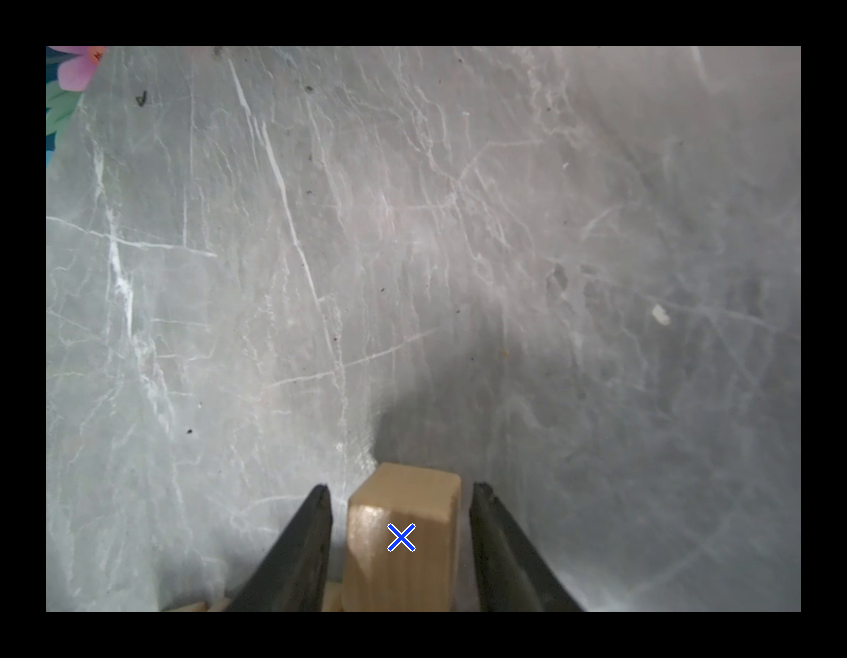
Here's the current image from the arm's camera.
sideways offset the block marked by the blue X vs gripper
right 0.2 cm
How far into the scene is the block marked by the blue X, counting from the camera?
approximately 8.6 cm
